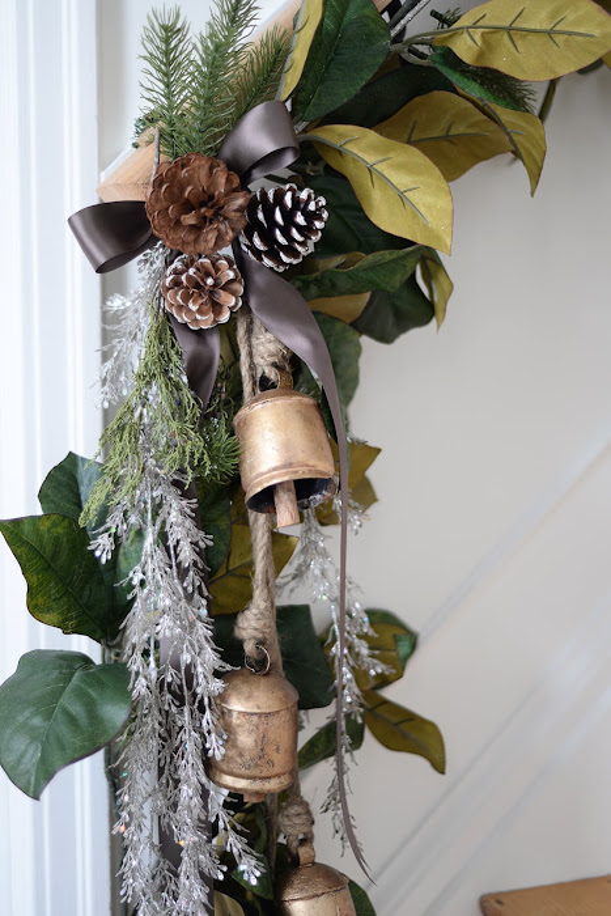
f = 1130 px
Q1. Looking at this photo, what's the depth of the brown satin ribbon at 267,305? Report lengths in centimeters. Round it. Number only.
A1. 76

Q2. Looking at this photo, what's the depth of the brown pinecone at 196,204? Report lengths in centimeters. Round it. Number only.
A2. 74

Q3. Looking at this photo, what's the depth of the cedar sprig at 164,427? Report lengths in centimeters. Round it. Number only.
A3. 76

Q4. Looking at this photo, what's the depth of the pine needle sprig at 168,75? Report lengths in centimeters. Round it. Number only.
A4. 76

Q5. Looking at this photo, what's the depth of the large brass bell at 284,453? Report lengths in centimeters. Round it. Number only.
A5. 74

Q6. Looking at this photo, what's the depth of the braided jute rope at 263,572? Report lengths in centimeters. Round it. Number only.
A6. 79

